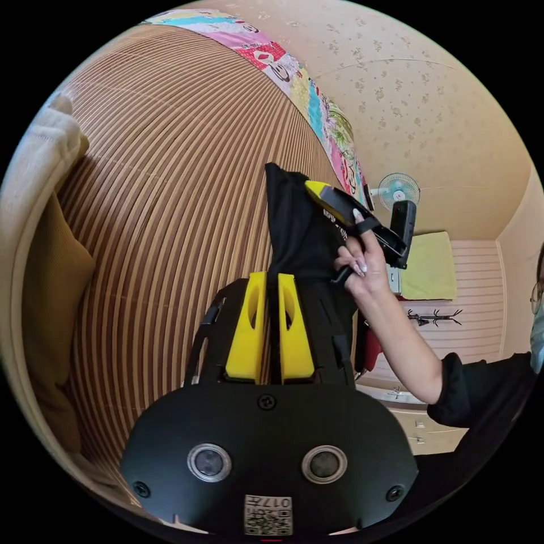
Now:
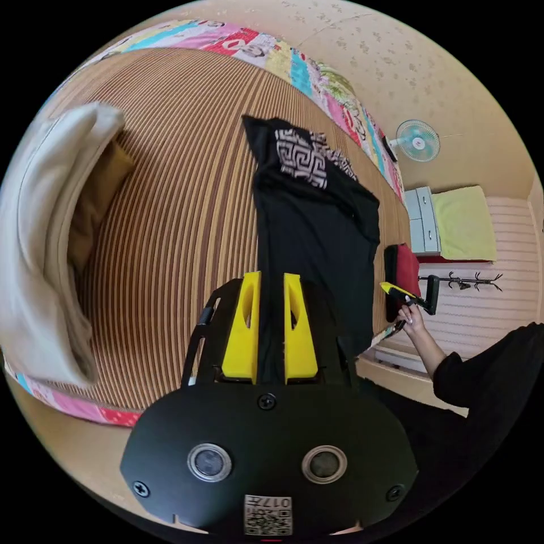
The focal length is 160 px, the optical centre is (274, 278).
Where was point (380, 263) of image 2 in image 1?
[355, 323]
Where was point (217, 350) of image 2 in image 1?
on the gripper
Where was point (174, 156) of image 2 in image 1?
[170, 251]
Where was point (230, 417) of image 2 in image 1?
on the gripper
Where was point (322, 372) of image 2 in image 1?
on the gripper
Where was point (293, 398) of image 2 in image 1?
on the gripper
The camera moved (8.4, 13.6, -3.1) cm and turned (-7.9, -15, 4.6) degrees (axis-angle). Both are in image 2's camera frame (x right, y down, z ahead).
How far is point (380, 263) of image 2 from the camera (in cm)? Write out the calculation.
Match in image 1: (355, 323)
Lens distortion: too large to triangulate
Estimated depth ≈ 54.4 cm
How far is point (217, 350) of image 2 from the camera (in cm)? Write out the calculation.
Match in image 1: it moves with the camera, so can't triangulate
Estimated depth ≈ 6.8 cm
